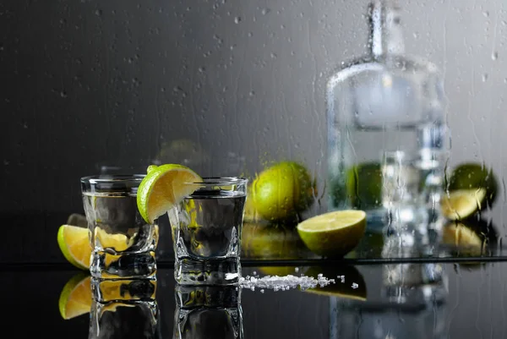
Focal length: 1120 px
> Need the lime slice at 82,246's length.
Looks like 2.2 inches.
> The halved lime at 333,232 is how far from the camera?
I'd estimate 32.8 inches.
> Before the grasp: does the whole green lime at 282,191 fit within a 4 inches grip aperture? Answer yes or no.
yes
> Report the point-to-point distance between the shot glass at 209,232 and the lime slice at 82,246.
It's about 5.0 inches.
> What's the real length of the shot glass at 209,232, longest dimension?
Probably 2.9 inches.
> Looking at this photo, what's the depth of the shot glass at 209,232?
It's about 29.4 inches away.
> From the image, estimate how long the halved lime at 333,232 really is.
It's about 1.9 inches long.
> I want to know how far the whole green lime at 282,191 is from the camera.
It's 34.3 inches away.
